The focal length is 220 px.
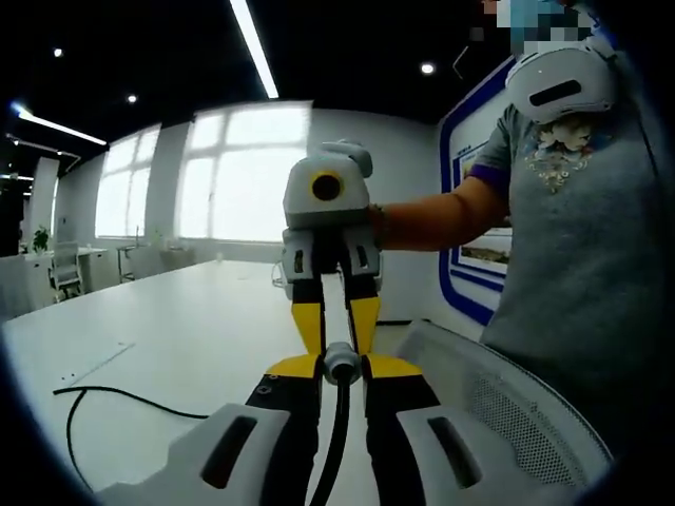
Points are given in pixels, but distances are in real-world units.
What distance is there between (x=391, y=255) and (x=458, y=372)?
2.353m

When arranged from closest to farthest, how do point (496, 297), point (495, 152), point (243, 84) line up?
point (495, 152) → point (496, 297) → point (243, 84)

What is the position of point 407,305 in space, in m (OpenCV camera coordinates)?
(0.813, 0.610, 2.598)

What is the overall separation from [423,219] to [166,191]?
3.559 metres

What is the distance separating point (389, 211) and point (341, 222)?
12.3 centimetres

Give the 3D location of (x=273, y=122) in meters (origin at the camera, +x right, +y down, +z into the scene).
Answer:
(-0.876, -1.723, 2.446)

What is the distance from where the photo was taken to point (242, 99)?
2.285 metres

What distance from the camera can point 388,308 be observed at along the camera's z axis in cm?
260.6

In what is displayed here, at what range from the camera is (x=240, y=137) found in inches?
96.91

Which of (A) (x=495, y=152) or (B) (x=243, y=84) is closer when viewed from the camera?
(A) (x=495, y=152)

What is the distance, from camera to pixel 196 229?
8.357 ft

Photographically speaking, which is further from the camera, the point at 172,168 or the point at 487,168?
the point at 172,168

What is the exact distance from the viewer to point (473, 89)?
1.491 m

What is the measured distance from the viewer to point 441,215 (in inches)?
12.90

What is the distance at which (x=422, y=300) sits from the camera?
101.86 inches

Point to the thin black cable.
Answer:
[334, 449]

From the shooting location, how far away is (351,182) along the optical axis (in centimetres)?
18.6

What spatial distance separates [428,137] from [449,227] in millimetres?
2740
